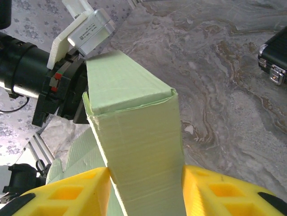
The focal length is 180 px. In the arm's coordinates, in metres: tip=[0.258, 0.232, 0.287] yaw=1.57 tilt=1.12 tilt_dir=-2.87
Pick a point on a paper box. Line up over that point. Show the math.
Paper box: at (139, 135)
Spot straight below the gripper: (146, 174)
Gap right in the picture ≈ 0.008 m (measured parallel to the ground, though from here the point appears left of the landing spot)
Gap up in the picture ≈ 0.013 m
Picture right, in the arm's axes = (cos(yaw), sin(yaw)) = (cos(1.57), sin(1.57)) = (0.001, 1.000)
Picture up, in the arm's axes = (-sin(yaw), cos(yaw)) = (-1.000, 0.001)
Move = gap right × picture right + gap up × picture up = 0.008 × (0.001, 1.000) + 0.013 × (-1.000, 0.001) = (-0.013, 0.008) m
Goal = tip + move = (0.258, 0.232) + (-0.013, 0.008) = (0.245, 0.240) m
Distance to move = √((-0.013)² + 0.008²) = 0.015 m
Lined up before the move (within 0.02 m)? 0.015 < 0.02, so yes
